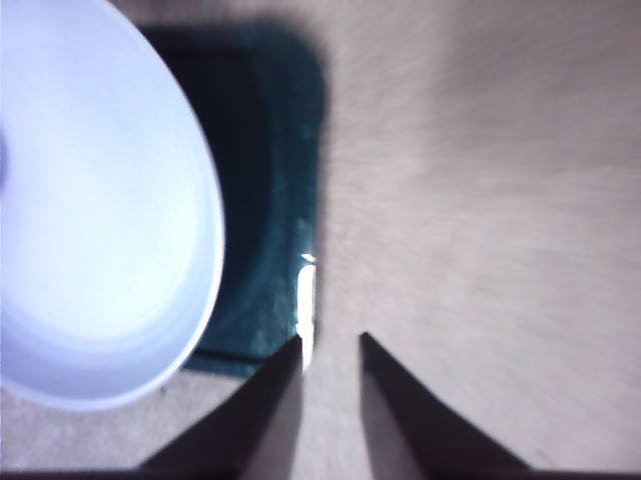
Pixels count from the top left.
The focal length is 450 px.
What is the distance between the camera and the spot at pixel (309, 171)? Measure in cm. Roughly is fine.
19 cm
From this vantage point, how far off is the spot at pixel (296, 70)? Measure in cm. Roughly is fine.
18 cm
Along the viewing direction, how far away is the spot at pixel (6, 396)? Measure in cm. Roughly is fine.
28 cm
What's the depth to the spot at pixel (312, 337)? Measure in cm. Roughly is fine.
22 cm
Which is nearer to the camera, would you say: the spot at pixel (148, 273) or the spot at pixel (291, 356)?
the spot at pixel (291, 356)
